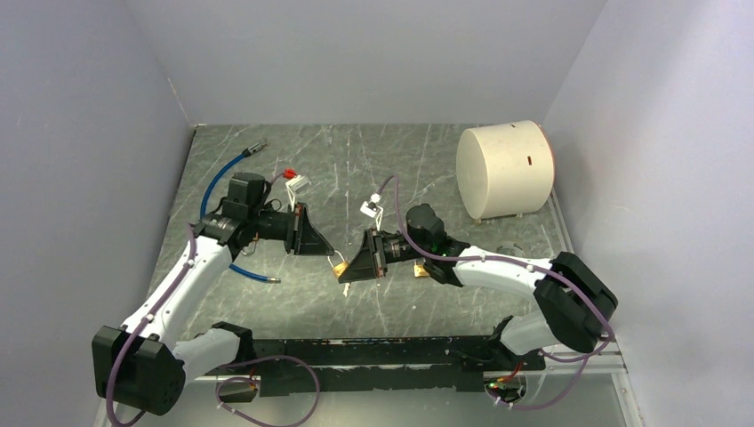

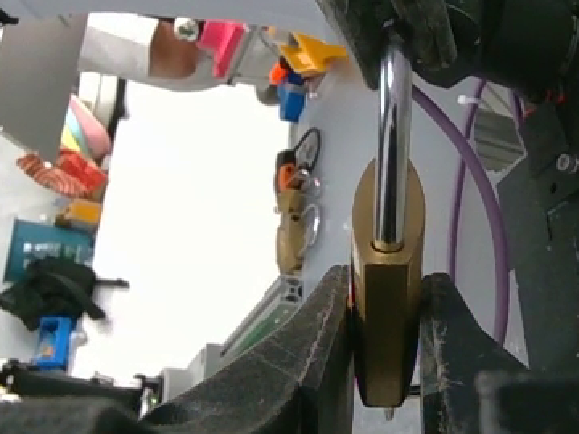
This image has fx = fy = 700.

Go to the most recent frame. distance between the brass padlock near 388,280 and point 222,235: 215 cm
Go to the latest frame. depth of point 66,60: 96 cm
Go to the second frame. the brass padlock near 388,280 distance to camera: 11 cm
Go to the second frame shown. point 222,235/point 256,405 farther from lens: Point 222,235
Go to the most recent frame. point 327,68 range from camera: 86 cm
